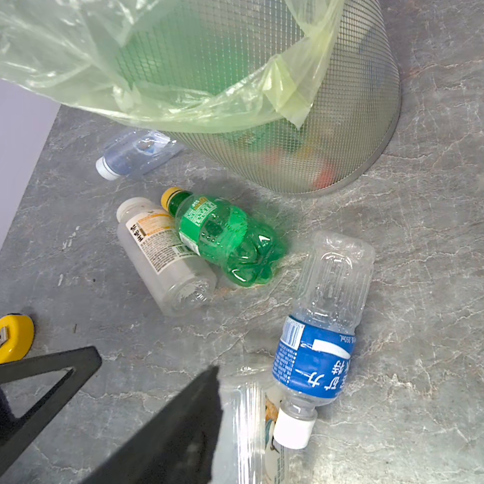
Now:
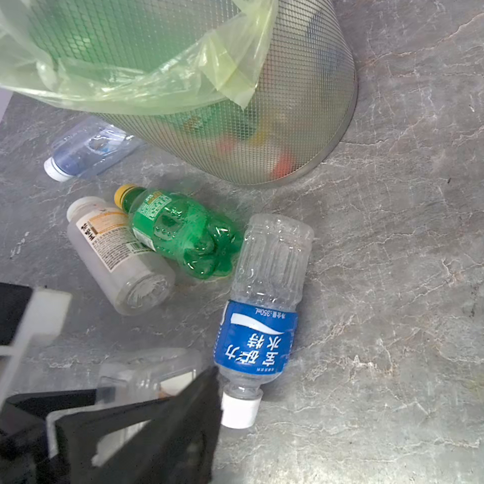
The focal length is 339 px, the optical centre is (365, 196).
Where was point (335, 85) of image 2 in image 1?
[382, 98]
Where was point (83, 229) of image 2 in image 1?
[132, 230]
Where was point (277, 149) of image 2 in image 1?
[320, 162]
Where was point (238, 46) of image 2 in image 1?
[299, 69]
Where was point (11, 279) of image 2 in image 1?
[63, 270]
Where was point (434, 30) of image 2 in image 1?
[483, 42]
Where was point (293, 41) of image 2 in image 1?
[346, 59]
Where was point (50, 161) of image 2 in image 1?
[101, 161]
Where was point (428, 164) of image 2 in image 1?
[473, 182]
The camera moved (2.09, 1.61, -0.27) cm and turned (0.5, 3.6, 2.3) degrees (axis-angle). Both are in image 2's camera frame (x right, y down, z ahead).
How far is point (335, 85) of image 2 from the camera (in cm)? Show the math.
Same point in image 1: (382, 98)
Lens distortion: small, but non-square pixels can throw off triangulation
Depth ~ 32.9 cm
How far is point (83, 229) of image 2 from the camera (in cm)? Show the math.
Same point in image 1: (132, 230)
Lens distortion: small
With the camera's turn undone = (132, 230) rotated by (-0.5, -3.6, -2.3) degrees = (101, 245)
Disparity in x = 101 - 83 = 18 px
Pixels from centre = 101 - 365 = -264 px
Depth = (focal length * move right - pixels from centre * move ahead) / disparity = (339 * 2.09 - (-264) * (-0.27)) / 18 = (708.51 - 71.28) / 18 = 637.23 / 18 = 35.4 cm
